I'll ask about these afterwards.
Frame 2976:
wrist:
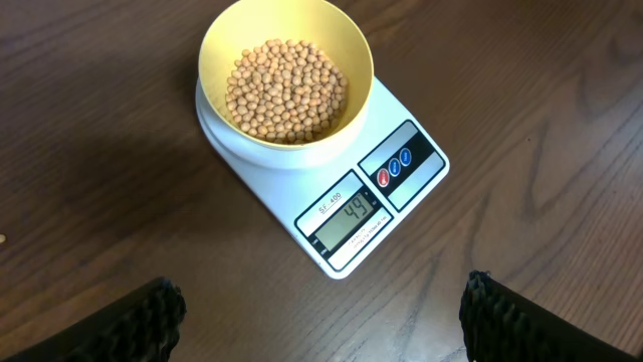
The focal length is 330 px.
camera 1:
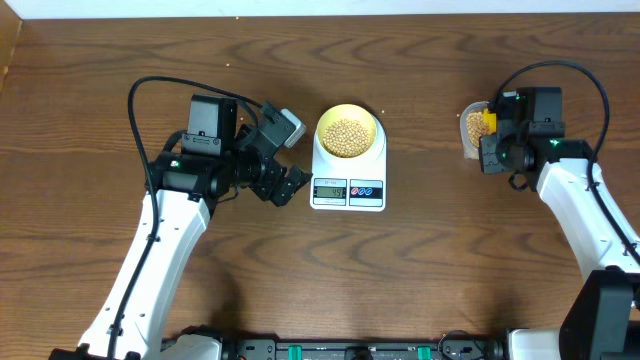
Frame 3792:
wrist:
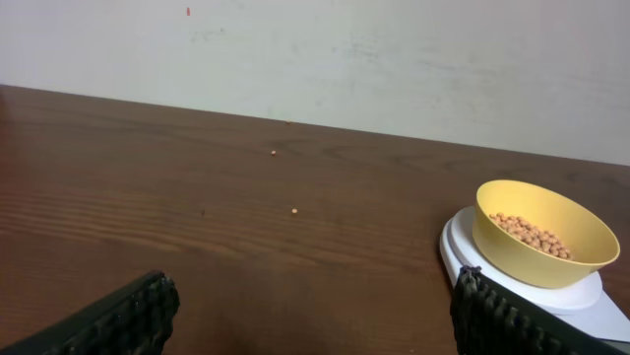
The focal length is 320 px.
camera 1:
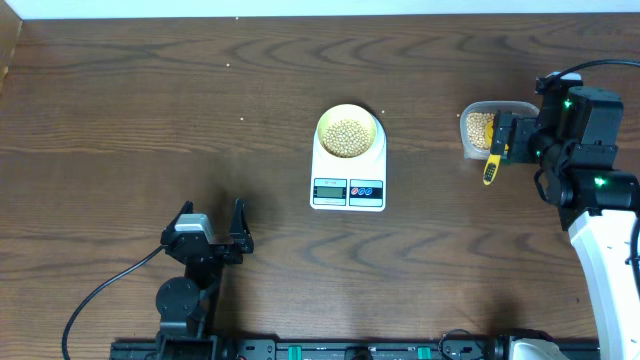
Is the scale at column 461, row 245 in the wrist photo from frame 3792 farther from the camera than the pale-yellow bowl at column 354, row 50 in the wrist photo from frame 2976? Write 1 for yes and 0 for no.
1
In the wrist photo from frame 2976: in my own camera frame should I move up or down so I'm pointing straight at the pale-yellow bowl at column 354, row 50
Up
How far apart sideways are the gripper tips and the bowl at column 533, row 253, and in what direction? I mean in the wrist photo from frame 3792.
17.4 centimetres to the right
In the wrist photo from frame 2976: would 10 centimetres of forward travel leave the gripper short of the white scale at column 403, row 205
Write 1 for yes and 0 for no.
1
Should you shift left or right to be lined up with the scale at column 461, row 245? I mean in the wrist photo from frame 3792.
Right
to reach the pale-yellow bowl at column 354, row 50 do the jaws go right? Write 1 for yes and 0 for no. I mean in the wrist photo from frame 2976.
1
